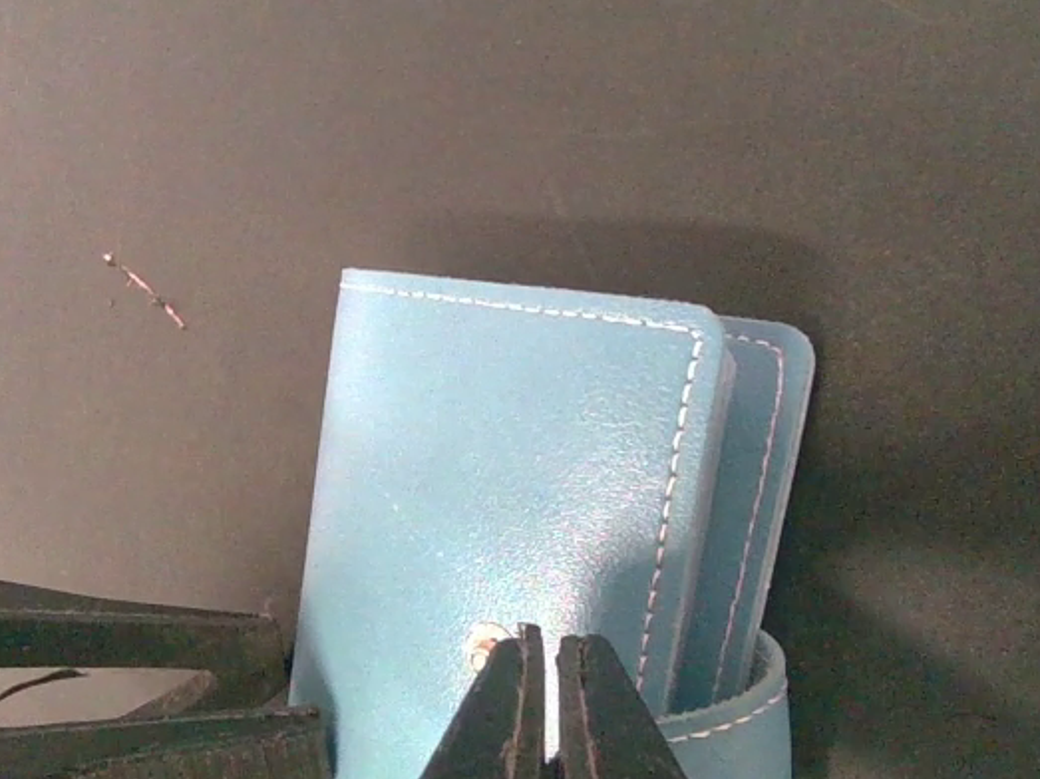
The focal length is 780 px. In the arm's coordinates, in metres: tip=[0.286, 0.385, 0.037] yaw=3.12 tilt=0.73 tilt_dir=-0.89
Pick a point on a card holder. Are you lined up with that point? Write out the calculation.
Card holder: pixel (500, 505)
Where the gripper would land, going straight down: (551, 678)
Gap right in the image ~ -0.014 m
Gap up in the image ~ 0.021 m
Image right, in the arm's axes = (cos(yaw), sin(yaw)) = (cos(3.12), sin(3.12)) = (-1.000, 0.022)
Image up, in the arm's axes = (-sin(yaw), cos(yaw)) = (-0.022, -1.000)
Move = gap right * image right + gap up * image up = -0.014 * (-1.000, 0.022) + 0.021 * (-0.022, -1.000) = (0.014, -0.021) m
Goal = tip + move = (0.286, 0.385) + (0.014, -0.021) = (0.300, 0.364) m
Distance to move = sqrt(0.014**2 + (-0.021)**2) = 0.025 m
Lined up (within 0.02 m)? 0.025 >= 0.02, so no
